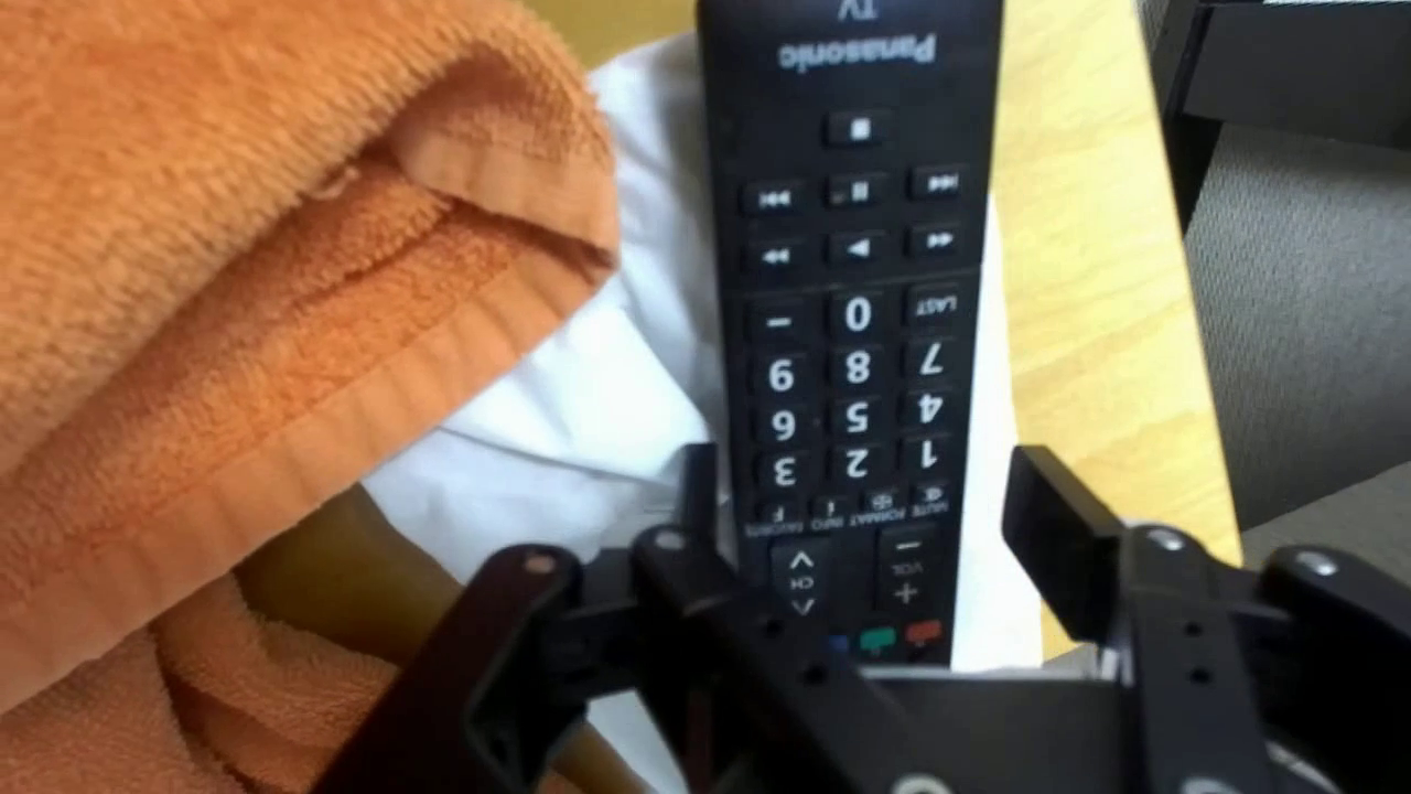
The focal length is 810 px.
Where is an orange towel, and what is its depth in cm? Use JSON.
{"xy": [399, 191], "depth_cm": 12.8}
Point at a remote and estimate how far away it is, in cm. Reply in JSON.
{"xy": [850, 81], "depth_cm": 12.8}
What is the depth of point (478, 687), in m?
0.09
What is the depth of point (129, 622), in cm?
12.4
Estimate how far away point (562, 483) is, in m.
0.16
